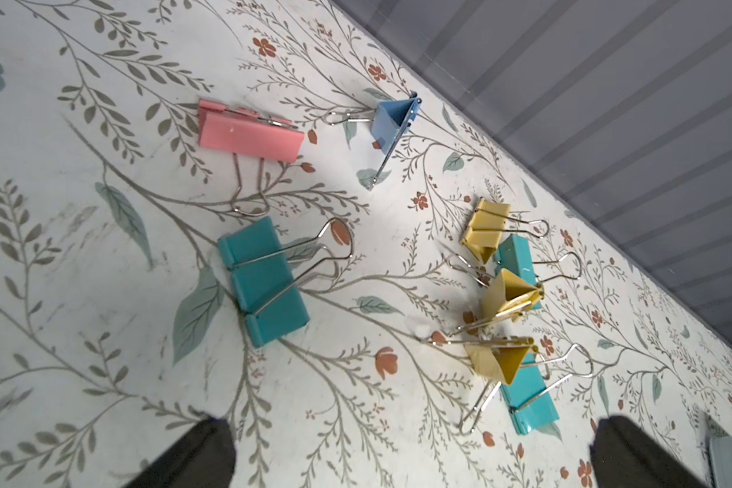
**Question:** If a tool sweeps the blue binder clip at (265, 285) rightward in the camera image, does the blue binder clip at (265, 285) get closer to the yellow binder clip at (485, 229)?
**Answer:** yes

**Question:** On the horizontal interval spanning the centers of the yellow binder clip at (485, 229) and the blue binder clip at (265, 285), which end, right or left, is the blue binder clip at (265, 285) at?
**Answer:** left

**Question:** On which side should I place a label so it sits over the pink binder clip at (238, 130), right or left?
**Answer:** left

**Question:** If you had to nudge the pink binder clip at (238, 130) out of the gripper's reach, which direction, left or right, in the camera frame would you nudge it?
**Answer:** left

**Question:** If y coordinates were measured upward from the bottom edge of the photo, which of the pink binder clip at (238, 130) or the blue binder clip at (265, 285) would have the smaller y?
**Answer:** the blue binder clip

